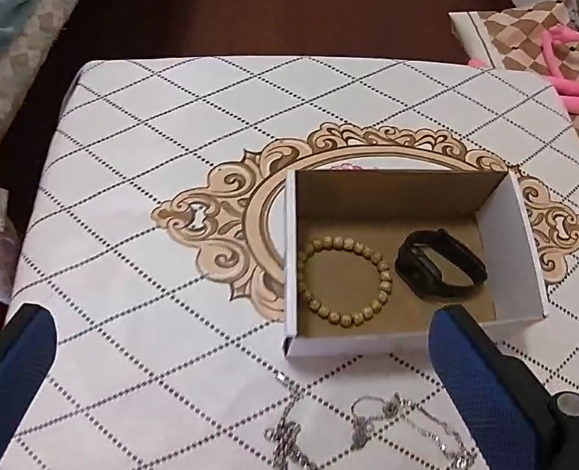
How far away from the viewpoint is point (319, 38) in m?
1.14

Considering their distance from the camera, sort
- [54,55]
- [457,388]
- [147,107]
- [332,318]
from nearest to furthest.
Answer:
[457,388] → [332,318] → [147,107] → [54,55]

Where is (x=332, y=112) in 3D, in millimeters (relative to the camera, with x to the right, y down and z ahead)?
(43, -118, 432)

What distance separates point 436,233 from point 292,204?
0.425ft

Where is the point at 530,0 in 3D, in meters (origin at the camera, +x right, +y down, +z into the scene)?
(0.721, -0.641, 1.056)

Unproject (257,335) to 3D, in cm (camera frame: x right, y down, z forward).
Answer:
(-2.2, 7.5, 33.4)

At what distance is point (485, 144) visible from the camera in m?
0.42

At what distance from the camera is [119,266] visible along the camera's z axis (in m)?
0.35

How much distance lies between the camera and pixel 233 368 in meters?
0.32

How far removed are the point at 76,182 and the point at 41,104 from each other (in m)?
0.79

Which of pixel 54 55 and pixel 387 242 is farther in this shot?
pixel 54 55

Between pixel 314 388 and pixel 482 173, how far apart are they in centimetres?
20.2

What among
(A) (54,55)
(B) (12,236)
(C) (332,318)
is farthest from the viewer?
(A) (54,55)

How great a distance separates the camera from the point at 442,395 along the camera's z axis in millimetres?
318

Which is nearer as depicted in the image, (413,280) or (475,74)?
(413,280)

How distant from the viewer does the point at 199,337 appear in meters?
0.33

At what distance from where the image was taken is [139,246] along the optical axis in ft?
1.17

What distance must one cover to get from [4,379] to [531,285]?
316mm

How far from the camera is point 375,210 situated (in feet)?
1.20

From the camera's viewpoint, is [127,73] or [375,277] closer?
[375,277]

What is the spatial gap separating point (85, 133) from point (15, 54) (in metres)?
0.20

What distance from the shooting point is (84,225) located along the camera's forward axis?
0.36 m

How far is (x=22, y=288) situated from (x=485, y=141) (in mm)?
453
